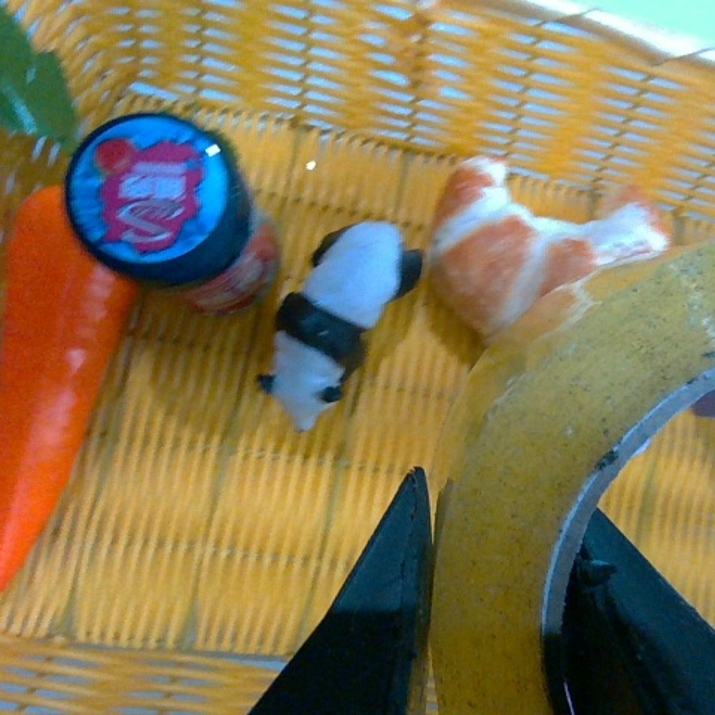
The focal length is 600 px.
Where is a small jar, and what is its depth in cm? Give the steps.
Pixel: (163, 209)
Edges: (143, 282), (212, 135)
Size in pixels = √((212 - 143)² + (282 - 135)²) = 162 px
True size ≈ 4.4 cm
Depth = focal length × true size / size in pixels = 600 × 4.4 / 162 = 16.3 cm
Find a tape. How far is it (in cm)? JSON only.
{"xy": [586, 379], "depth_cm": 7.2}
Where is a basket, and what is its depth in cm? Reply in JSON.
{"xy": [209, 529], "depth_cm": 22.8}
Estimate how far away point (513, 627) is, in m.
0.075
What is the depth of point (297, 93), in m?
0.235
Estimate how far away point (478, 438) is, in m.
0.075
